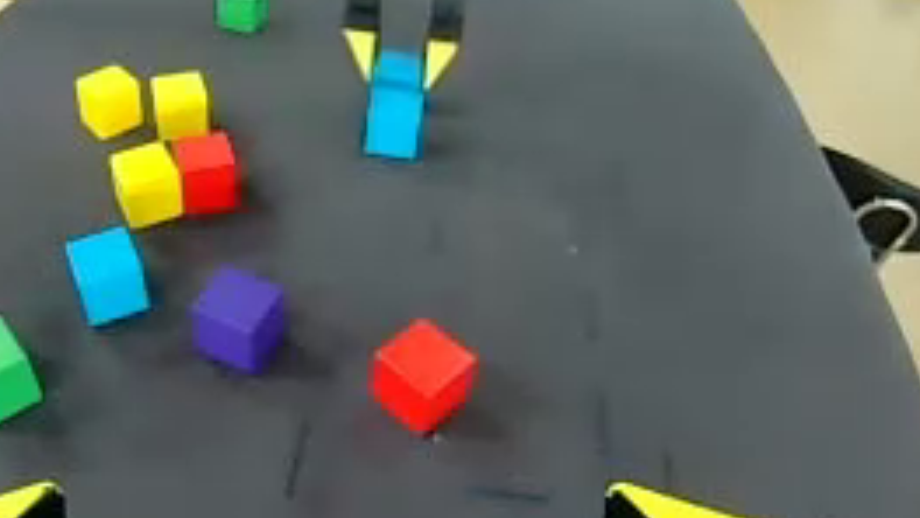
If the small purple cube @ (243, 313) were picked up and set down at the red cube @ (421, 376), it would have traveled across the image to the right.
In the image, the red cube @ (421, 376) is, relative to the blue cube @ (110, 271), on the right.
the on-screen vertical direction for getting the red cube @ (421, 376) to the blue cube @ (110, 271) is up
